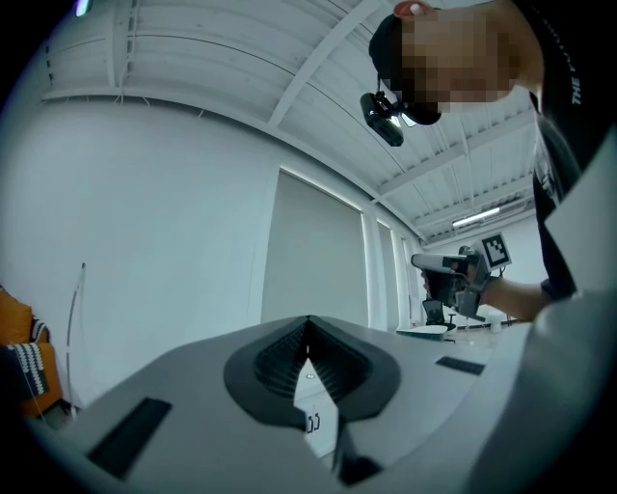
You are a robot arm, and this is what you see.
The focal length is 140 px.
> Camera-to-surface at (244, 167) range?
1.12 meters
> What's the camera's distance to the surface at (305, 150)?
1.45 meters
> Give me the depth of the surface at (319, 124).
1.31 meters
